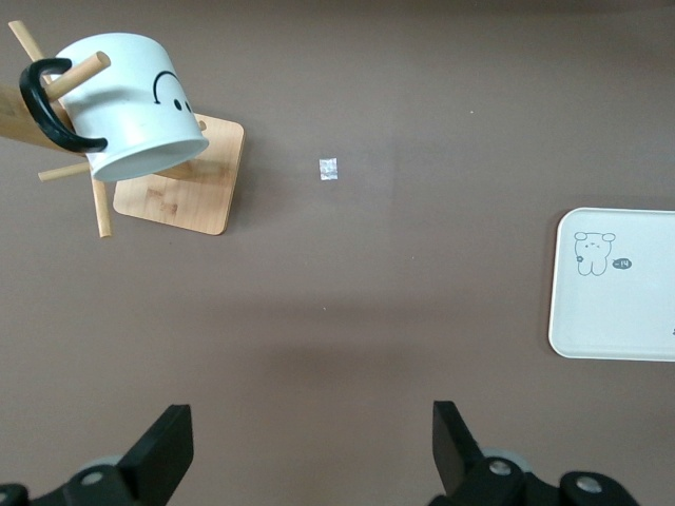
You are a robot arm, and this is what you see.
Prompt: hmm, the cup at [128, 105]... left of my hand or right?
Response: left

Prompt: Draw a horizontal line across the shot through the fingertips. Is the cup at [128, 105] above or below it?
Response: above

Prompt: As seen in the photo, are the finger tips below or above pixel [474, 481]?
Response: above

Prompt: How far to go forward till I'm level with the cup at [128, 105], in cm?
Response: 14.1 cm

